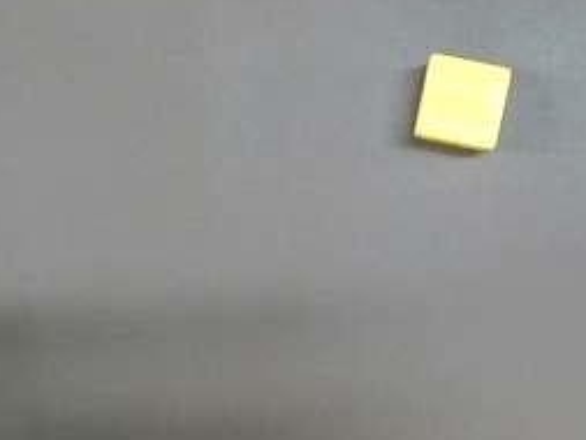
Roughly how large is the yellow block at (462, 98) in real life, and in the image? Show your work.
Actual size: about 4.9 cm
Endpoints: (454, 144), (470, 62)
Size in pixels = sqrt((470 - 454)^2 + (144 - 62)^2) = 84 px
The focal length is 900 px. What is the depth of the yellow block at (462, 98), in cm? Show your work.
Depth = focal length * actual size / size in pixels = 900 * 4.9 / 84 = 52.5 cm
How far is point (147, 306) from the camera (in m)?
0.606
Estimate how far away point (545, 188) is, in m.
0.585
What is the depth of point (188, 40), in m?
0.578
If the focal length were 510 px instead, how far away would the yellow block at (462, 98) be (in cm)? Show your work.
Depth = focal length * actual size / size in pixels = 510 * 4.9 / 84 = 29.8 cm
